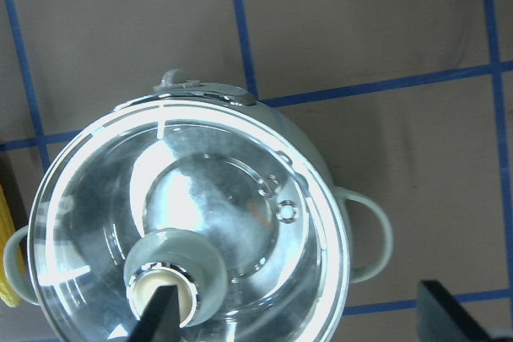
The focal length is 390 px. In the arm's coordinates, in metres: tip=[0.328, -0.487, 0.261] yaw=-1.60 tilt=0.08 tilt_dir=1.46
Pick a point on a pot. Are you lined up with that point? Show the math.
Pot: at (193, 190)
Spot straight below the gripper: (296, 203)
Offset right in the image ≈ -0.091 m
Offset up in the image ≈ 0.004 m
Image right, in the arm's axes = (cos(yaw), sin(yaw)) = (cos(-1.60), sin(-1.60)) = (-0.029, -1.000)
Image up, in the arm's axes = (-sin(yaw), cos(yaw)) = (1.000, -0.029)
Move = offset right × image right + offset up × image up = -0.091 × (-0.029, -1.000) + 0.004 × (1.000, -0.029) = (0.007, 0.091) m
Target = tip + move = (0.328, -0.487) + (0.007, 0.091) = (0.335, -0.396) m
Distance to move = √(0.007² + 0.091²) = 0.091 m
Lined up (within 0.02 m)? 0.091 ≥ 0.02, so no
